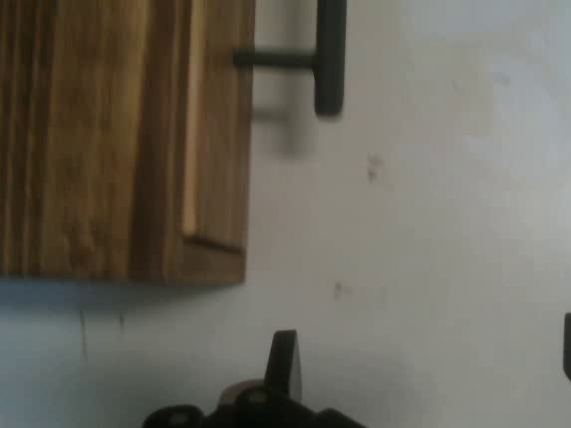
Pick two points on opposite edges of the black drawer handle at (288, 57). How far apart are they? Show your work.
Actual span ≈ 5.4 cm
Edge pixels: (232, 55), (344, 59)
Apparent span = √((344 − 232)² + (59 − 55)²) = 112 px
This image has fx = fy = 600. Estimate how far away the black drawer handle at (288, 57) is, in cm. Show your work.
Depth = focal length × actual span ÷ apparent span = 600 × 5.4 ÷ 112 = 28.9 cm
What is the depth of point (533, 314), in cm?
34.1
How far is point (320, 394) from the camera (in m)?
0.346
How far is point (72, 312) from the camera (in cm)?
35.9
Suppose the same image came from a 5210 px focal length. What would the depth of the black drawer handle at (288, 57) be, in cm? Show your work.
Depth = focal length × actual span ÷ apparent span = 5210 × 5.4 ÷ 112 = 251.2 cm
